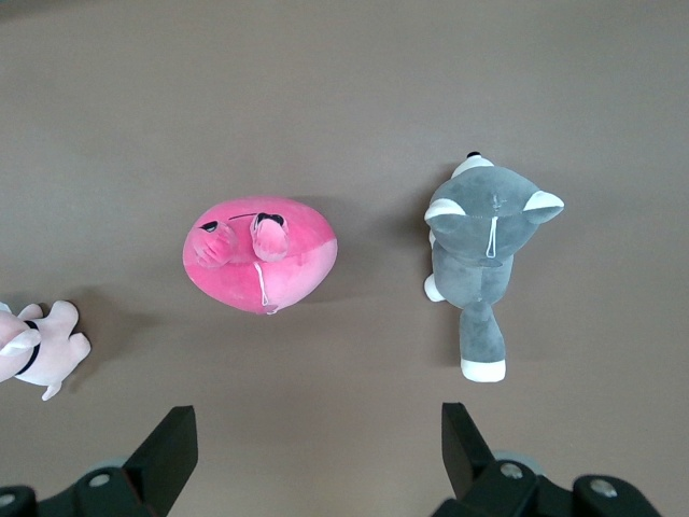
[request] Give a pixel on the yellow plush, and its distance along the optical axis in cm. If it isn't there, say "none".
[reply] none
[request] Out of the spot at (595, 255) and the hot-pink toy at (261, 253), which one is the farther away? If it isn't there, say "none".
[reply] the spot at (595, 255)
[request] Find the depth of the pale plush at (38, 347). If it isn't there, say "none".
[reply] 56.3 centimeters
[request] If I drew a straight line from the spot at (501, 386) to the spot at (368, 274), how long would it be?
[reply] 25.7 centimeters
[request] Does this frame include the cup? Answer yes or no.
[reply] no
